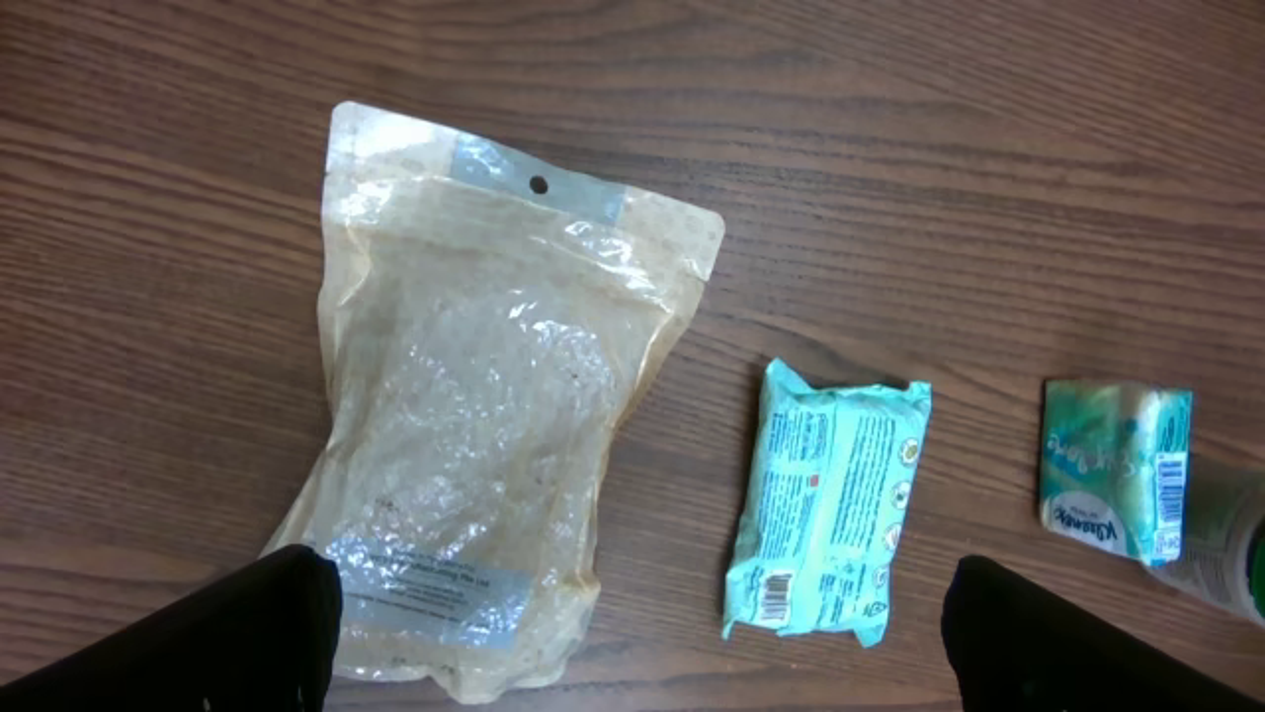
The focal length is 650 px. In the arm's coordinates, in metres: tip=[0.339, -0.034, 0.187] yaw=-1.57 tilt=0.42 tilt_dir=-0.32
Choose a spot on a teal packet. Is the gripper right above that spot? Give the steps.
Teal packet: at (841, 434)
Going straight down, the gripper lands at: (573, 419)
Offset right in the picture: about 0.115 m
Offset up in the picture: about -0.008 m
Picture right, in the arm's axes = (cos(yaw), sin(yaw)) = (cos(-1.57), sin(-1.57)) = (0.001, -1.000)
Picture up, in the arm's axes = (-sin(yaw), cos(yaw)) = (1.000, 0.001)
Move = offset right * picture right + offset up * picture up = 0.115 * (0.001, -1.000) + (-0.008) * (1.000, 0.001) = (-0.008, -0.115) m
Target = tip + move = (0.339, -0.034) + (-0.008, -0.115) = (0.331, -0.149) m
Length of the move = sqrt((-0.008)^2 + (-0.115)^2) = 0.115 m
Lined up (within 0.02 m)? 0.115 >= 0.02, so no
